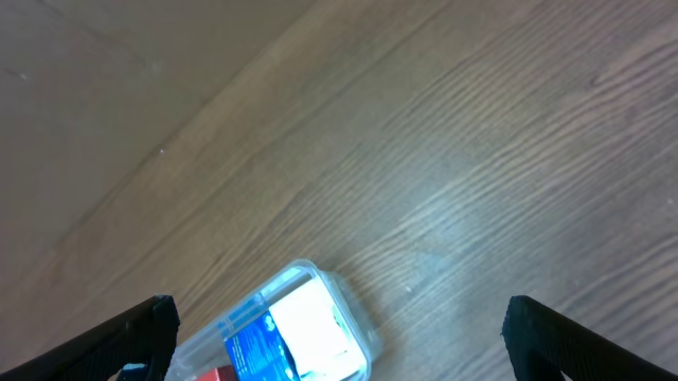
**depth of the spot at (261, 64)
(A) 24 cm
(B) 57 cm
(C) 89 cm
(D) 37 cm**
B

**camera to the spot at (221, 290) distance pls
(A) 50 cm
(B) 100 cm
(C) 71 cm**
A

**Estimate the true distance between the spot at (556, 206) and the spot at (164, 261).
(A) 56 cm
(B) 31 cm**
A

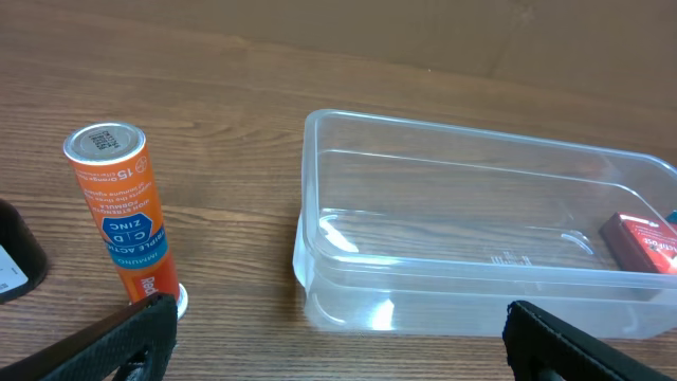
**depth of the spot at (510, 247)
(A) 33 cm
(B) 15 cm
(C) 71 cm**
A

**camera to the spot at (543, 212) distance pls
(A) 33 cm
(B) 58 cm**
A

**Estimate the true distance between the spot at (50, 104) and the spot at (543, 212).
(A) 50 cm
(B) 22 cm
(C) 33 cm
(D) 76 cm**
A

